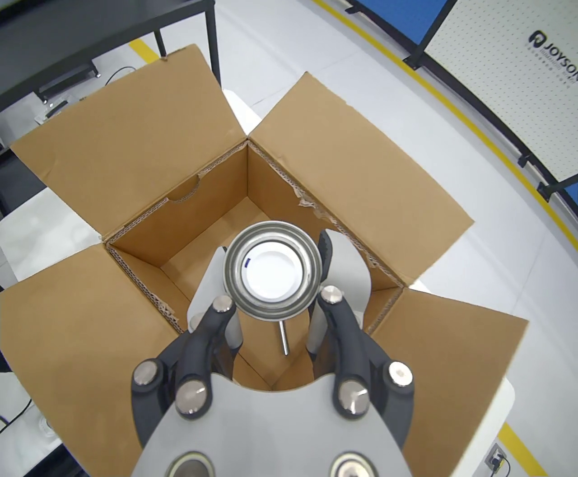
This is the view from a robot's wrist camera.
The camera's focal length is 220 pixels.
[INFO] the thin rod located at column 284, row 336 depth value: 0.370 m.
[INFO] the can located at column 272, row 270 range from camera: 0.093 m.
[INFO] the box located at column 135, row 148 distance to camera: 0.243 m.
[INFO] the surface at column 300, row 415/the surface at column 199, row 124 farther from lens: The surface at column 199, row 124.
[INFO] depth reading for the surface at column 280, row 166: 0.312 m.
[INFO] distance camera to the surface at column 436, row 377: 0.197 m.
